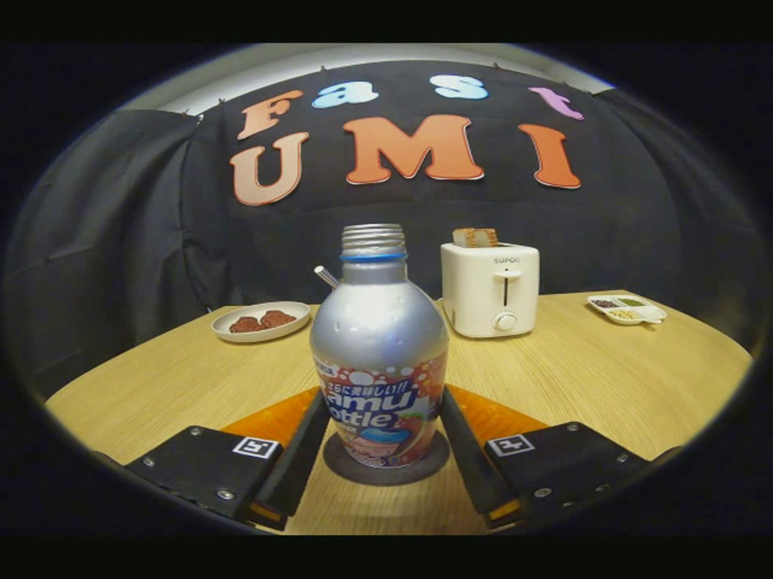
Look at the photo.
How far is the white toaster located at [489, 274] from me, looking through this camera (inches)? Around 13.9 in
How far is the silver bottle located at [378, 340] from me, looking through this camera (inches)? Around 3.9 in
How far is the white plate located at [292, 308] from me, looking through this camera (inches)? Around 23.1 in
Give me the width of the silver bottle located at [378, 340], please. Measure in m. Around 0.059 m
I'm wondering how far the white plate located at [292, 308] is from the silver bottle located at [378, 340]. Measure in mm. Around 524 mm
